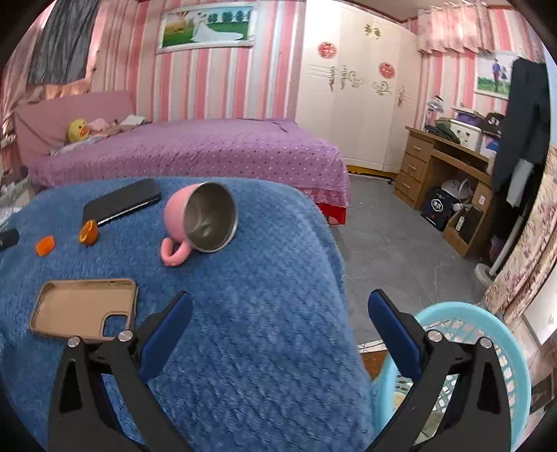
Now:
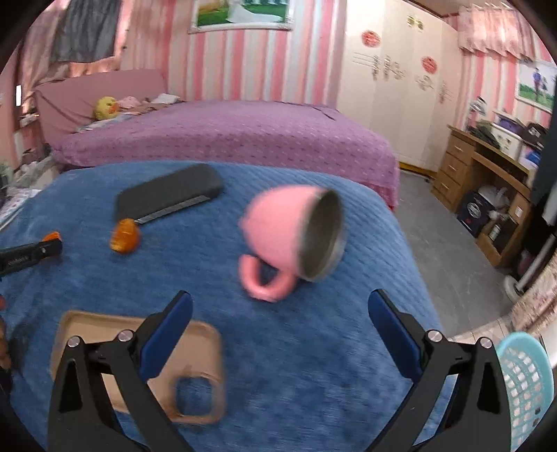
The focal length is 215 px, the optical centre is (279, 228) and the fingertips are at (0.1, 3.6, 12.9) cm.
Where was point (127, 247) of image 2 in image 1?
[89, 238]
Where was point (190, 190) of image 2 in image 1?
[137, 198]
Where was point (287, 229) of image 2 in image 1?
[180, 211]
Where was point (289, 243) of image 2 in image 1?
[181, 221]
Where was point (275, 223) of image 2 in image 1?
[176, 209]
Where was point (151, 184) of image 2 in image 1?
[109, 196]
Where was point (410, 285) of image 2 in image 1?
[298, 256]
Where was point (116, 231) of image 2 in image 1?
[82, 229]
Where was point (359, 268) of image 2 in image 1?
[250, 244]
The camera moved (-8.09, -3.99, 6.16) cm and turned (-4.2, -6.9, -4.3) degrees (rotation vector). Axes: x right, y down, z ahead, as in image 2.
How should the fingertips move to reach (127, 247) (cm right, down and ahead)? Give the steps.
Match in image 1: (89, 238)
Lens distortion: too large to triangulate
Depth: about 18.4 cm
Right of the camera: about -16.0 cm
Down from the camera: about 2.0 cm
From the fingertips = (right, down, depth) - fingertips = (-16.0, 2.0, 18.4) - (0.1, 3.6, 12.9) = (-16.1, -1.6, 5.5) cm
If I closed now, would that point be between the fingertips? no
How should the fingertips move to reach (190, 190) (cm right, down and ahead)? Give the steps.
Match in image 1: (137, 198)
Lens distortion: too large to triangulate
Depth: about 26.5 cm
Right of the camera: about -11.8 cm
Down from the camera: about -5.1 cm
From the fingertips = (right, down, depth) - fingertips = (-11.8, -5.1, 26.5) - (0.1, 3.6, 12.9) = (-11.9, -8.7, 13.6) cm
If I closed now, would that point be between the fingertips? no
